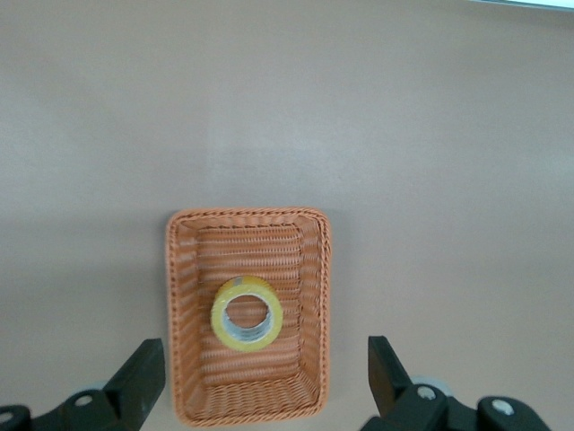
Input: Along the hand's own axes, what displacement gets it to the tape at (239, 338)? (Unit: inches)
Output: Go 2.5 in to the left, 7.0 in down and 14.6 in forward.
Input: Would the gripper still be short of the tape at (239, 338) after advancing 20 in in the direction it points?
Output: No.
